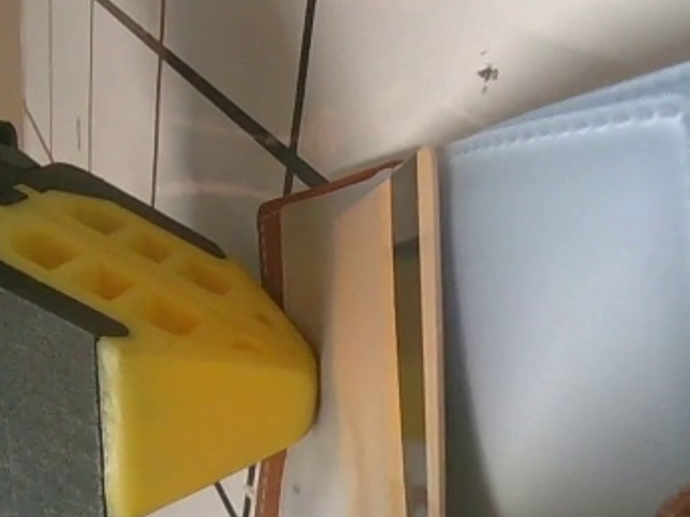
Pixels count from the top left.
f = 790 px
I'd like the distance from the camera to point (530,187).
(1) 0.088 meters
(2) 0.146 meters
1
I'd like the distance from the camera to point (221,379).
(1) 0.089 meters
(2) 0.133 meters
2
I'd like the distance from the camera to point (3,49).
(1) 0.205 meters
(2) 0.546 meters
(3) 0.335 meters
2
